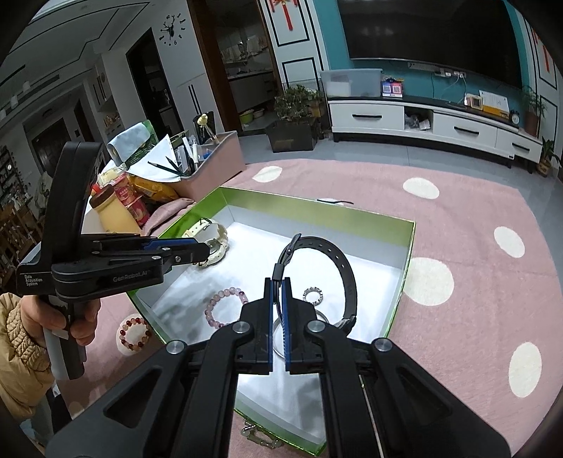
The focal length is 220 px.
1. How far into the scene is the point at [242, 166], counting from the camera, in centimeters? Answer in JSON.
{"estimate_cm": 52.9}
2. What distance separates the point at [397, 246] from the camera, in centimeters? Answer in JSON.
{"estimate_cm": 20.5}
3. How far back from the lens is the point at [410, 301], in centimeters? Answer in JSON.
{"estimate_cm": 19.1}
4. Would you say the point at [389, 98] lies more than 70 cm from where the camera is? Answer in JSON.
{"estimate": true}
